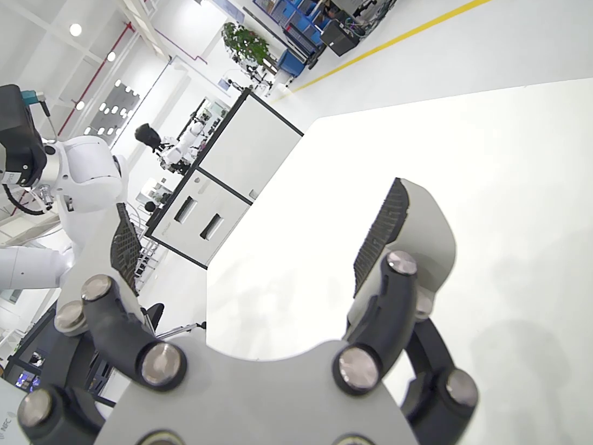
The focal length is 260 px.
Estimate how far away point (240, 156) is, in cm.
103.4
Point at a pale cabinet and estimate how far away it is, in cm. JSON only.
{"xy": [260, 134], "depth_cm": 102.5}
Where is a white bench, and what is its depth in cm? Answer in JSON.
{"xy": [497, 156], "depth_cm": 24.5}
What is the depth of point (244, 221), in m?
0.805
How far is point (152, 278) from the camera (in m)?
5.195
